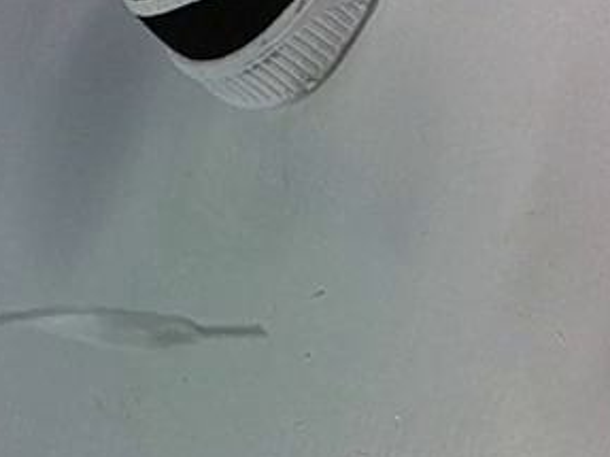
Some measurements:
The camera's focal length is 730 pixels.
1. quick q: the point at (591, 326) farther from cam than the point at (28, 317)?
No.
2. what depth is the point at (400, 60) at
Give it in millimeters.
283
3. For this image, determine the depth of the point at (154, 394). Give it in millimeters.
332
4. Am I right that the point at (94, 147) is closer to the camera than the point at (20, 5), or not?
Yes.
5. Along the viewing direction, how far away is the point at (385, 213)? Give it in millimeters.
276
6. dist the point at (20, 5) to the point at (385, 213)? Give it in millimeters.
348
7. If you stretched a string from the point at (400, 60) straight to the point at (28, 317), how long would it be? Give it in millimeters.
262
8. For the log: distance between the point at (591, 326) and the point at (154, 394)? Give it in millimeters.
202
